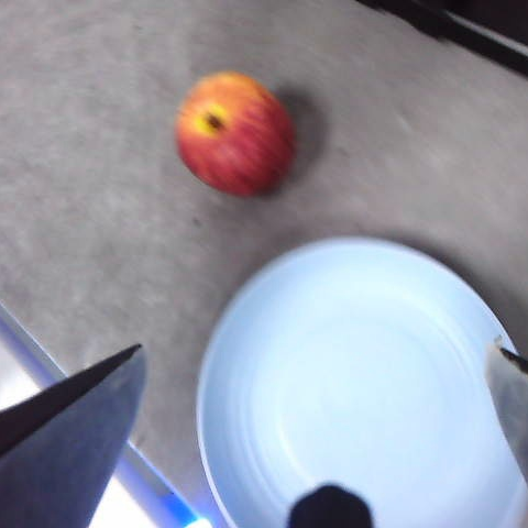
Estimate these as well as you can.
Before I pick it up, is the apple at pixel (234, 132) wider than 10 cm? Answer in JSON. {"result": false}
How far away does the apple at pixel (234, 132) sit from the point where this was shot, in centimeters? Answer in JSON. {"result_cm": 29.3}
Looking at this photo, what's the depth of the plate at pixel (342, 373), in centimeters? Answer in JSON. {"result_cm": 31.8}
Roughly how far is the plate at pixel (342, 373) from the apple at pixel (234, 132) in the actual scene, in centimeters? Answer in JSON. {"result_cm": 16.3}
